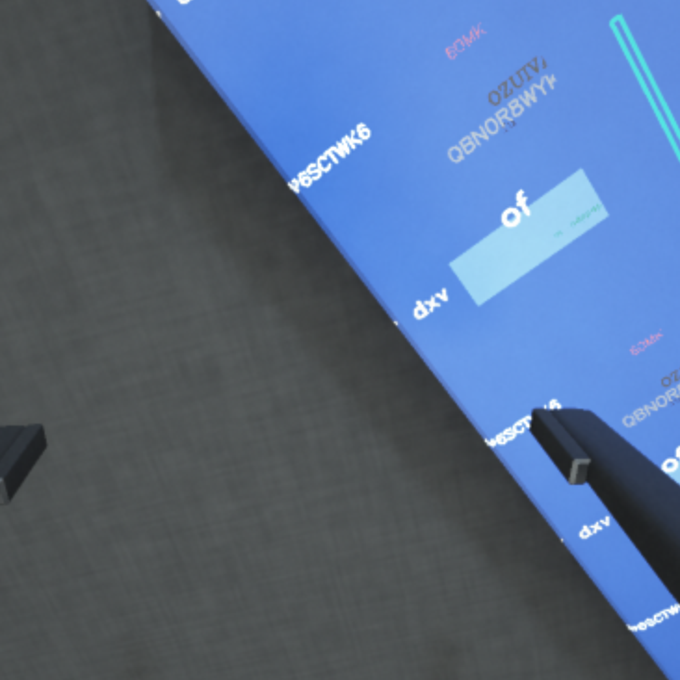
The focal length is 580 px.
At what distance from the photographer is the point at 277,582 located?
0.16m

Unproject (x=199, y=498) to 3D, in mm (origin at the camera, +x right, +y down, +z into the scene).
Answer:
(-37, 41, 147)

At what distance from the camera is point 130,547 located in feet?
0.49

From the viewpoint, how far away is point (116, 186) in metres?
0.12

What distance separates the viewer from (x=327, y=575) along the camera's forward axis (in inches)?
6.26

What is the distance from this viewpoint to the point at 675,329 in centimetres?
12.2

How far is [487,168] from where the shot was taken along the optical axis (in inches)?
4.21

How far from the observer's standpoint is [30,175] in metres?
0.12

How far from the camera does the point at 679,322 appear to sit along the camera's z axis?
121 mm

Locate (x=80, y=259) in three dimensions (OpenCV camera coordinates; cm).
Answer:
(-5.7, -1.8, 12.3)

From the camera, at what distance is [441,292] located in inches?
4.52

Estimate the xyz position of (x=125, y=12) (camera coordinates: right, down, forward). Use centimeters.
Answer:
(-4.1, -6.2, 10.7)
